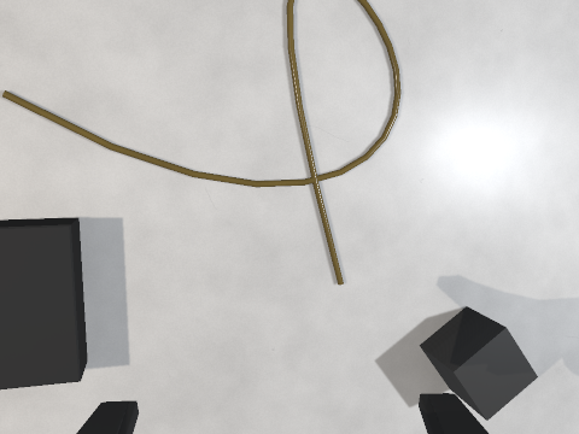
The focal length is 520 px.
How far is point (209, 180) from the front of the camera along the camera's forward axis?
0.896ft

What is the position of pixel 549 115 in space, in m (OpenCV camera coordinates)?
(0.158, -0.062, 0.317)

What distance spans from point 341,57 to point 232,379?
18.8cm

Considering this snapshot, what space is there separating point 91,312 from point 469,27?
0.26m

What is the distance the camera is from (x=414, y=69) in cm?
29.2

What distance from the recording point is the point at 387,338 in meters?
0.31

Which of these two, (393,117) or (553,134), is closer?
(393,117)

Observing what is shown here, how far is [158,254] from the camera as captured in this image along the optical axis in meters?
0.27

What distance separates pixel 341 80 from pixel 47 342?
0.650 feet

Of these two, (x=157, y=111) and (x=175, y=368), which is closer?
(x=157, y=111)

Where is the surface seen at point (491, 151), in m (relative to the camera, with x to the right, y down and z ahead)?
(0.120, -0.039, 0.311)

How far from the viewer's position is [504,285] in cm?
32.6

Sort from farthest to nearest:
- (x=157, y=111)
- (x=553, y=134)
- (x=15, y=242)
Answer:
(x=553, y=134) > (x=157, y=111) > (x=15, y=242)

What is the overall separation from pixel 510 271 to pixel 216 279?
18.3 cm

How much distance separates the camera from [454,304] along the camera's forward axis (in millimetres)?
319

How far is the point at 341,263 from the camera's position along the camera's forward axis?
0.976 ft

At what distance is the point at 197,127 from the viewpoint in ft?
0.88

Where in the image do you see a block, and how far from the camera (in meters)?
[479, 362], 0.283 meters
